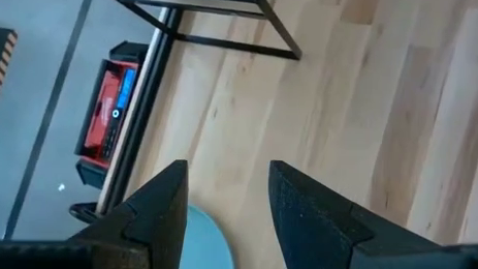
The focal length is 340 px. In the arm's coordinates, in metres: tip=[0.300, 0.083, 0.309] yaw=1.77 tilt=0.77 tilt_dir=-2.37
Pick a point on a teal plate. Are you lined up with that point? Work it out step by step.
Teal plate: pixel (205, 259)
Going straight down, the gripper lands at: (341, 201)
Offset right in the picture ≈ -0.173 m
Offset up in the picture ≈ -0.071 m
Picture right, in the arm's axes = (cos(yaw), sin(yaw)) = (cos(1.77), sin(1.77)) = (-0.198, 0.980)
Picture up, in the arm's axes = (-sin(yaw), cos(yaw)) = (-0.980, -0.198)
Move = offset right · picture right + offset up · picture up = -0.173 · (-0.198, 0.980) + (-0.071) · (-0.980, -0.198) = (0.104, -0.155) m
New position = tip + move = (0.300, 0.083) + (0.104, -0.155) = (0.404, -0.072) m
Distance to move = √(0.104² + (-0.155)²) = 0.187 m
Lined up (within 0.02 m)? 0.187 ≥ 0.02, so no
